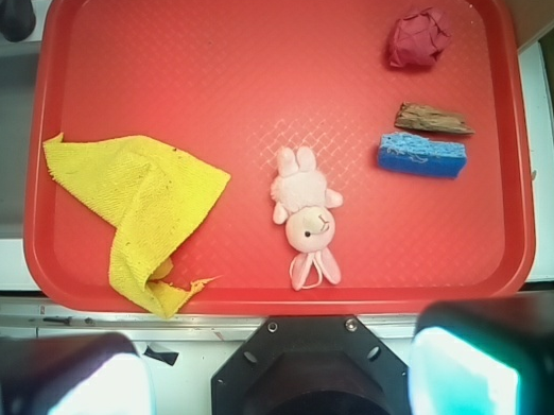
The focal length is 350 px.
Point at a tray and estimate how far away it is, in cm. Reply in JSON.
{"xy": [280, 300], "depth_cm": 26.7}
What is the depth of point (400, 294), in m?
0.28
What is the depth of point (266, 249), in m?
0.28
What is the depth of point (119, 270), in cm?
26.0
